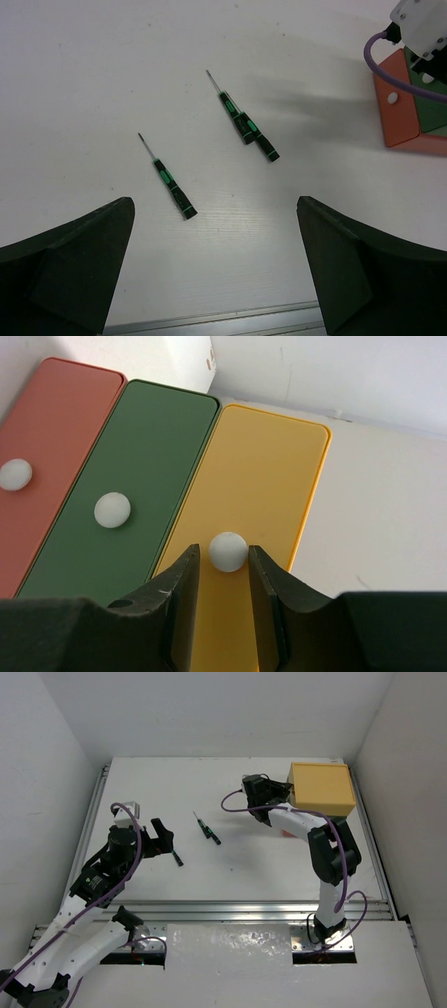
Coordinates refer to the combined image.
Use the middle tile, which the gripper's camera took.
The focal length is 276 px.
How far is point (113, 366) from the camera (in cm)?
28.1
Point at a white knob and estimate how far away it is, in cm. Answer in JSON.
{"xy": [112, 509], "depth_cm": 15.7}
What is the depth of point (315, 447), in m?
0.162
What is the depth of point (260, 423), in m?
0.169
